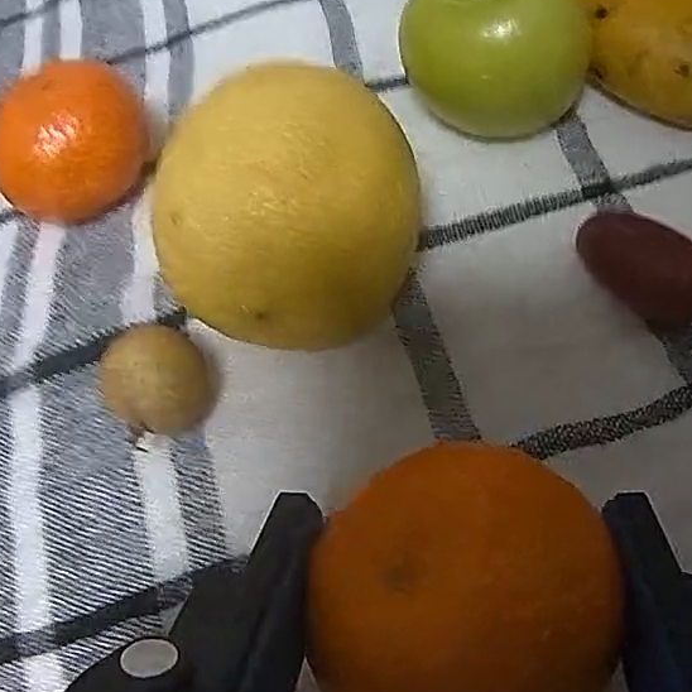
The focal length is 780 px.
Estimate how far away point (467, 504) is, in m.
0.098
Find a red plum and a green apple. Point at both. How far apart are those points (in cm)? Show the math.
Red plum: pixel (645, 267), depth ≈ 15.7 cm
Green apple: pixel (494, 42), depth ≈ 17.3 cm
Difference in the image plane ≈ 6.2 cm
Depth difference = 17.3 - 15.7 = 1.6 cm
Straight-line distance = sqrt(difference in the image plane^2 + depth difference^2) = sqrt(6.2^2 + 1.6^2) = 6.4 cm
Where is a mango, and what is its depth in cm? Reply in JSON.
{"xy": [677, 33], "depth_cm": 18.4}
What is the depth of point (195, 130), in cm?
13.6
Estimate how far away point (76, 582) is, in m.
0.134
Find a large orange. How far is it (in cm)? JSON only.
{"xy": [465, 604], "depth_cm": 8.9}
